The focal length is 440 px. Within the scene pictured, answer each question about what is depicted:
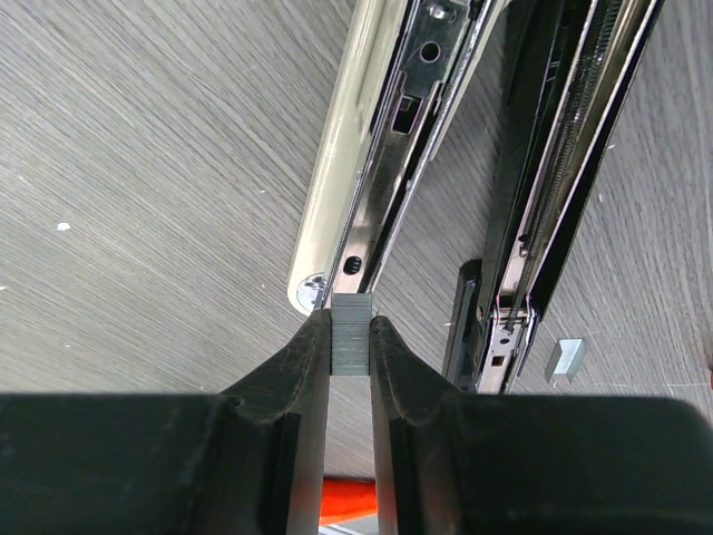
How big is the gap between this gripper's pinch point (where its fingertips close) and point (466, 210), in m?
0.060

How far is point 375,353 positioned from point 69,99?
0.121 meters

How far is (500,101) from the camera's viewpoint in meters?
0.132

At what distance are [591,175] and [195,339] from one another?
7.75 inches

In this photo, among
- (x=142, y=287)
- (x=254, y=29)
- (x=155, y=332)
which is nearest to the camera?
(x=254, y=29)

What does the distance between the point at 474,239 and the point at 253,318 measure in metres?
0.112

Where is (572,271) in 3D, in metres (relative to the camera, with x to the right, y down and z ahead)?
(0.092, 0.002, 0.187)

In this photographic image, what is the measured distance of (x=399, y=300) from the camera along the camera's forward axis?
0.666 ft

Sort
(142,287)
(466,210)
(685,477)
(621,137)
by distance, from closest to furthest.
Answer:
(685,477)
(621,137)
(466,210)
(142,287)

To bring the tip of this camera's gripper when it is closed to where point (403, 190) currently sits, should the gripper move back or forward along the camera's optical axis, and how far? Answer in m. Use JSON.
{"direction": "back", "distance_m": 0.024}

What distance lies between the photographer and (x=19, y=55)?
12.3cm

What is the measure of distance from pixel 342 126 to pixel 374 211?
2.7cm

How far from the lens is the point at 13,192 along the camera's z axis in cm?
15.9

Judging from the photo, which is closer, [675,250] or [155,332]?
[675,250]

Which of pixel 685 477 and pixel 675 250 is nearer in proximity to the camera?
pixel 685 477

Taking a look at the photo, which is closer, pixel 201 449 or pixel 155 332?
pixel 201 449

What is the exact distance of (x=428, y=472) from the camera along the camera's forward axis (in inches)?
1.82

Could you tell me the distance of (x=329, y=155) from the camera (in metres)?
0.140

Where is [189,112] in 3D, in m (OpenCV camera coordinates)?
(-0.052, -0.048, 0.135)

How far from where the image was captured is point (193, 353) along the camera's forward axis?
241mm

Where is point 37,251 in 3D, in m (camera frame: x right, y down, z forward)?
(-0.135, -0.007, 0.182)

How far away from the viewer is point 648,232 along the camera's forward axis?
17.0 centimetres

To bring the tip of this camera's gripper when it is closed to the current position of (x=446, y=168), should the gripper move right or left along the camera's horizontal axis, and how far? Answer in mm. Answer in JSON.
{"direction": "right", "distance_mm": 33}

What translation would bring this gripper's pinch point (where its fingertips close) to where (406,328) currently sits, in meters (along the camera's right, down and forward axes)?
(0.027, 0.013, 0.071)

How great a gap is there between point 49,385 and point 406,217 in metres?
0.254

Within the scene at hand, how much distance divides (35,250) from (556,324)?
0.240 meters

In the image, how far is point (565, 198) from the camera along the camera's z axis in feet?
0.427
